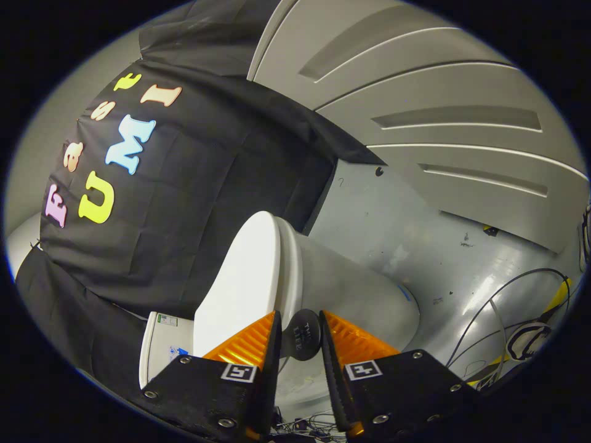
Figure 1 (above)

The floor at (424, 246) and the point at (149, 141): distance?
Around 1.354 m.
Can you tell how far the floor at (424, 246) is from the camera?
The floor at (424, 246) sits about 0.434 m away.
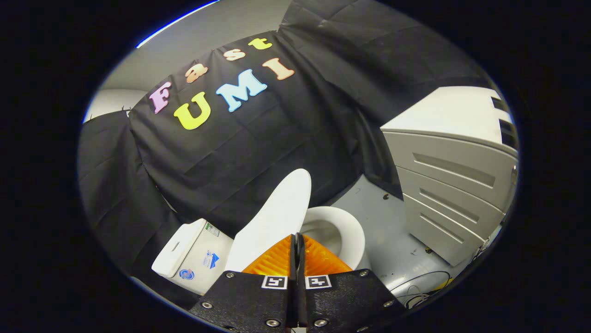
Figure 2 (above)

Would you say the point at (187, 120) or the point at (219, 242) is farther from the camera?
the point at (187, 120)
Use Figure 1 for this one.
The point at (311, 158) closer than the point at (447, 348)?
No
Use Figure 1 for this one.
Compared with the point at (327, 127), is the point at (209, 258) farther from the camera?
Yes
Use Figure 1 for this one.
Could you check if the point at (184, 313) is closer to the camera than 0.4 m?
No
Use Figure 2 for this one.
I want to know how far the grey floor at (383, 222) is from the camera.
0.654 m, roughly.
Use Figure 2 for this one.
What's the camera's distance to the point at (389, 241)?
Somewhere near 0.528 m.
